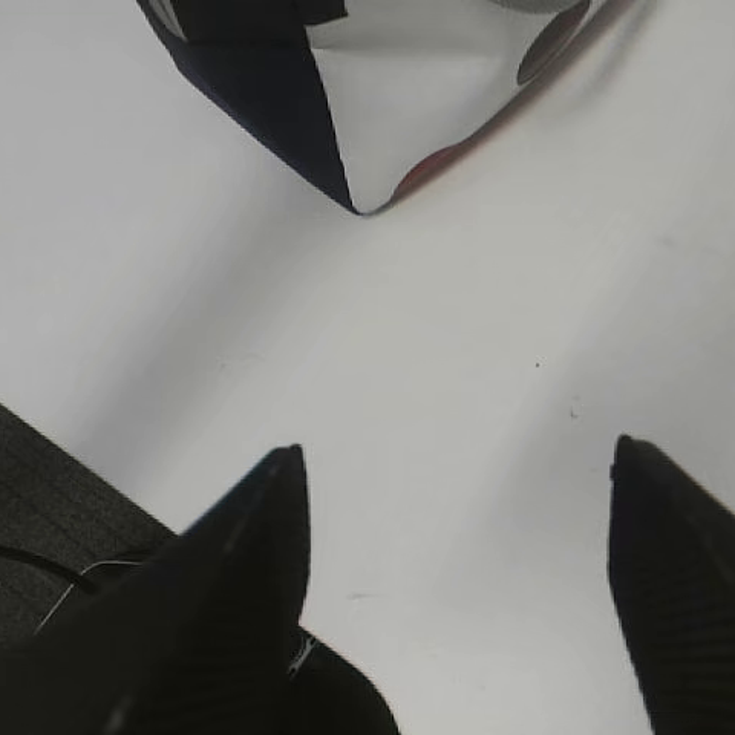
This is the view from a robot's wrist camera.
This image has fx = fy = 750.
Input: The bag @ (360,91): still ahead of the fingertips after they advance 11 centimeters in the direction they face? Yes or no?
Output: yes
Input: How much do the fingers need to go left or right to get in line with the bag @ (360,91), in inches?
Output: 1.4 inches left
